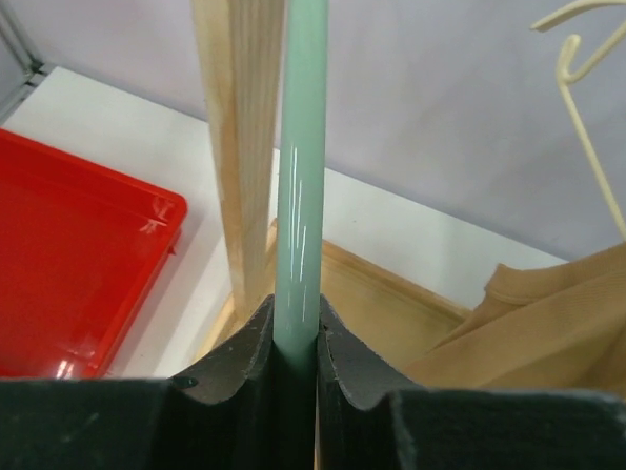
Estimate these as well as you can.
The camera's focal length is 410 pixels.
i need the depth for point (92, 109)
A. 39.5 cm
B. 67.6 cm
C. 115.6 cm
B
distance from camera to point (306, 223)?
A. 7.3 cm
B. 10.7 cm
B
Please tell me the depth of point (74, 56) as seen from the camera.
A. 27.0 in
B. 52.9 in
A
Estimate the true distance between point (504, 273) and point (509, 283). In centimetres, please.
1.2 cm.
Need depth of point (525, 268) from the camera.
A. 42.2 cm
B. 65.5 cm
B
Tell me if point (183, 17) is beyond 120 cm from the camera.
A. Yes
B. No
B
